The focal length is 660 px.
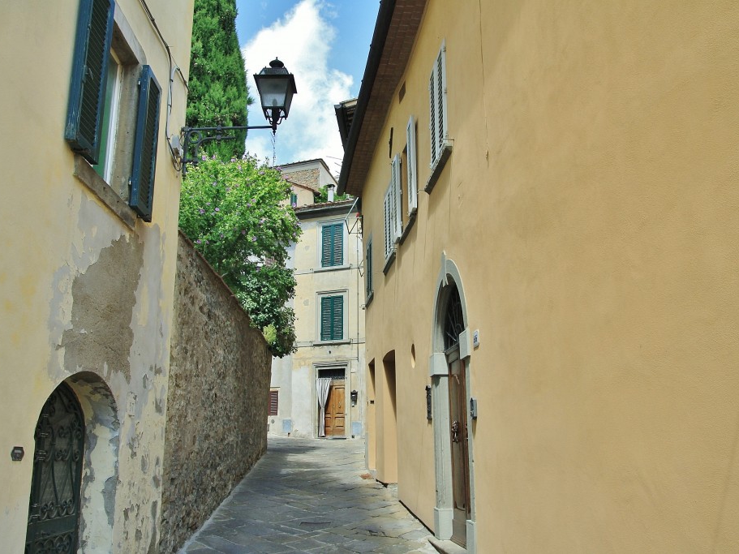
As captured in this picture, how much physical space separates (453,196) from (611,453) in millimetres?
3578

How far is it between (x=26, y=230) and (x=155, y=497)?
10.3ft

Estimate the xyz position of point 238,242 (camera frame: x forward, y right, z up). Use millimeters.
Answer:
(14182, -2794, 729)

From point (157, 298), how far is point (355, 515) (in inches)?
168

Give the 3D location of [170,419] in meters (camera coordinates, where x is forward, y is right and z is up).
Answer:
(6.22, -1.86, -1.34)

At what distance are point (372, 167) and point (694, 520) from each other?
1082cm

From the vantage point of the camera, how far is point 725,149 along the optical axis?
2.36 meters

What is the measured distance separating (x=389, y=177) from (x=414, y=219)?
2.36 metres

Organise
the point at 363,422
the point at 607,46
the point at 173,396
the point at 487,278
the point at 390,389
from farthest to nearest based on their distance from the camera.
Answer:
the point at 363,422 > the point at 390,389 > the point at 173,396 > the point at 487,278 > the point at 607,46

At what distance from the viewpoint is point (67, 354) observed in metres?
3.97

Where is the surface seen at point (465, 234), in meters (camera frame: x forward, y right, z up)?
(5.89, 0.86, 0.38)

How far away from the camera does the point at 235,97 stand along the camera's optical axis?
2562 cm

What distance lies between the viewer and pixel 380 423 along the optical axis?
11592 mm

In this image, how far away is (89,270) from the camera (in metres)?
4.28

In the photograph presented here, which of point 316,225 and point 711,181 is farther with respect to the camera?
point 316,225

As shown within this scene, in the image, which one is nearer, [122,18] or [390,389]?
[122,18]

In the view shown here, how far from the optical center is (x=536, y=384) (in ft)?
13.5

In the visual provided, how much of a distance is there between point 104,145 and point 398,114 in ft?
17.8

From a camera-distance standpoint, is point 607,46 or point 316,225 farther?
point 316,225

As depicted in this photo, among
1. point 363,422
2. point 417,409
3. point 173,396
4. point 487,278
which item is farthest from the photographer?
point 363,422

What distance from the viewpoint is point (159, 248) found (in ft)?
19.0

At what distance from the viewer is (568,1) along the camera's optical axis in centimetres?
370

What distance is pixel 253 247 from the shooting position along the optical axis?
1437 centimetres
